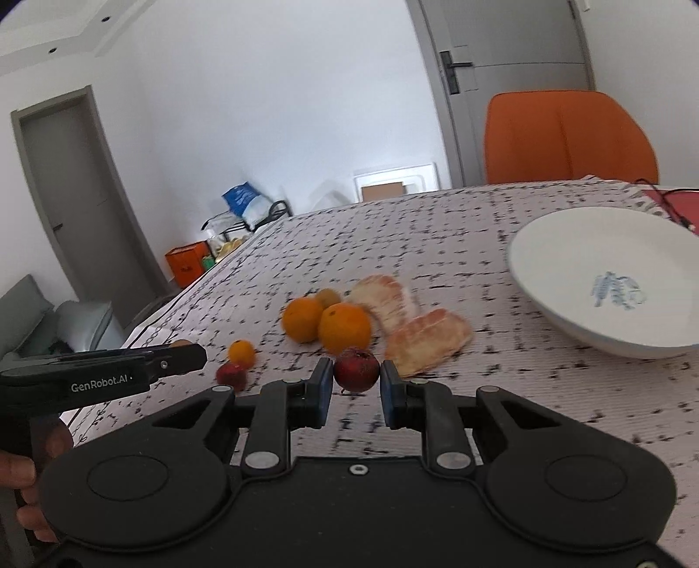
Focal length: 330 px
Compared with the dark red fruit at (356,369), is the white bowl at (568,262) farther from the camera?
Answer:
yes
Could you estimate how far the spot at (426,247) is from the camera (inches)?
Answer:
13.9
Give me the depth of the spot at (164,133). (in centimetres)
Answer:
191.7
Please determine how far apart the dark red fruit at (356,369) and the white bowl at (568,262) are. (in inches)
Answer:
9.1
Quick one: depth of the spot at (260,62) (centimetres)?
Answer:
151.4
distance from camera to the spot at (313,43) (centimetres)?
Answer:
138.9
